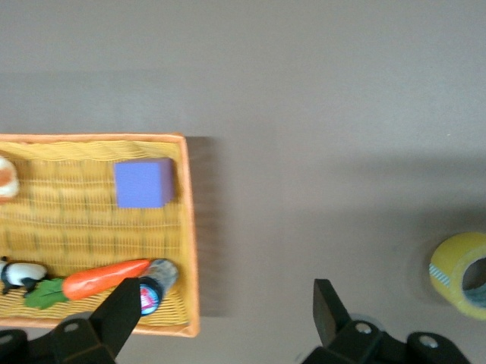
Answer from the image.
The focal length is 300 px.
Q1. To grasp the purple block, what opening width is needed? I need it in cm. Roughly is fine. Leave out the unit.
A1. 7

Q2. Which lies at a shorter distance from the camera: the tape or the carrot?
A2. tape

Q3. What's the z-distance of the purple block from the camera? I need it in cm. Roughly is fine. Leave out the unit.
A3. 38

